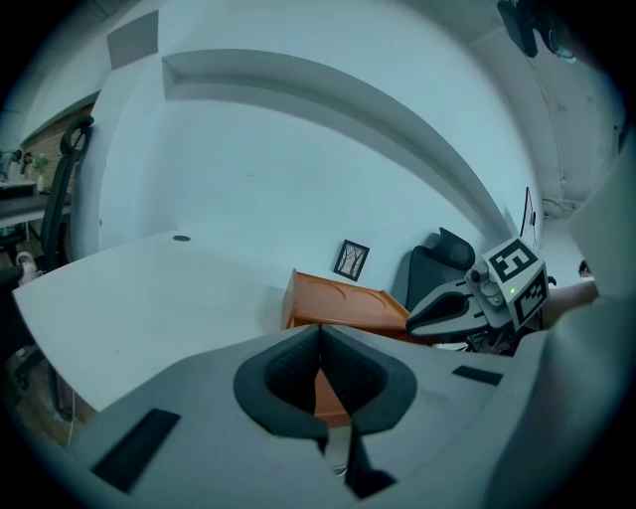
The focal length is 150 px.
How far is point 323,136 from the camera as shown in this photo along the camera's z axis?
608 mm

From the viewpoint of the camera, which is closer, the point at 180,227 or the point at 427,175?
the point at 180,227

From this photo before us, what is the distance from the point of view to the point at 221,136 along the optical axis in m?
0.517

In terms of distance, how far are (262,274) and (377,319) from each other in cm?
39.7

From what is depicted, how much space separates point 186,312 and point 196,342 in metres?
0.079

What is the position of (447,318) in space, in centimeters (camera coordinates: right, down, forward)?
(17.3, 8.7, 15.7)

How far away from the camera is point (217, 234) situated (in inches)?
24.63

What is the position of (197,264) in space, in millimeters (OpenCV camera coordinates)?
(-388, 35, 399)

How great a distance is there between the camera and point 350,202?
714 millimetres

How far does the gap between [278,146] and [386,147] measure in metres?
0.558

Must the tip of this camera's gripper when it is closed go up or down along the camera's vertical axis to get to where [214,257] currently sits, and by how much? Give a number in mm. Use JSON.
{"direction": "up", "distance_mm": 38}

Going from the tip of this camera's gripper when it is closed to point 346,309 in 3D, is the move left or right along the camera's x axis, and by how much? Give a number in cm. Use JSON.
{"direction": "right", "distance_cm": 4.7}

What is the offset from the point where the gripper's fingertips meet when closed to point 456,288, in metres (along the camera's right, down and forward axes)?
(0.201, 0.000, 0.069)

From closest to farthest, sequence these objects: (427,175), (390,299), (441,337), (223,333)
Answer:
(441,337) < (223,333) < (390,299) < (427,175)

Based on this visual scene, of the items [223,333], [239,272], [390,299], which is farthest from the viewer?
[239,272]

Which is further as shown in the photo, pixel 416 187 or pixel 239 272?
pixel 416 187

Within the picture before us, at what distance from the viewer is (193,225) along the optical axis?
59.1 centimetres

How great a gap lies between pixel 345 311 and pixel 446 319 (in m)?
0.178

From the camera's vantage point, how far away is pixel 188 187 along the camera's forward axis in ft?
1.782

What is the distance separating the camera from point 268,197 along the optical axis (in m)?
0.635

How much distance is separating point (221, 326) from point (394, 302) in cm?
42.2

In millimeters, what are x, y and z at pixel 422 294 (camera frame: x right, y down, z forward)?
(650, 258, 819)

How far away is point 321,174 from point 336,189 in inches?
3.93

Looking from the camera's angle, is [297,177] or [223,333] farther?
[297,177]

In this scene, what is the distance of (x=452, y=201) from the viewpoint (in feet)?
2.773

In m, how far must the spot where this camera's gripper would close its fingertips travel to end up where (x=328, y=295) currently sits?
0.222

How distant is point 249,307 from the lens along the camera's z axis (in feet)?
1.065
